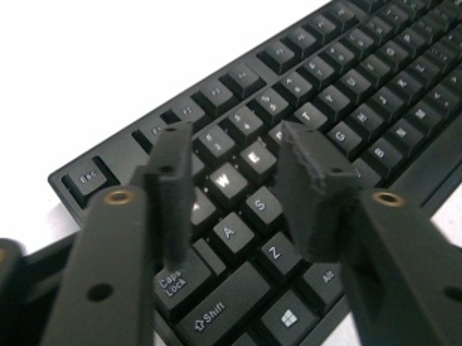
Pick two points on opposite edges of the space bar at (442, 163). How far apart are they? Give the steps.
Real size: about 1.6 cm
Endpoints: (427, 148), (452, 172)
Apparent size = sqrt((452 - 427)^2 + (172 - 148)^2) = 35 px
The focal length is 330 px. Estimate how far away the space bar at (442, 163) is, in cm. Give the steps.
Depth = focal length * real size / apparent size = 330 * 1.6 / 35 = 15.1 cm
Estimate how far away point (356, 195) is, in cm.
8.2
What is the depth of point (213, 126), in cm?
15.8
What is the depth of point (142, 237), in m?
0.066
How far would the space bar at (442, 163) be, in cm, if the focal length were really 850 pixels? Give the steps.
Depth = focal length * real size / apparent size = 850 * 1.6 / 35 = 38.9 cm
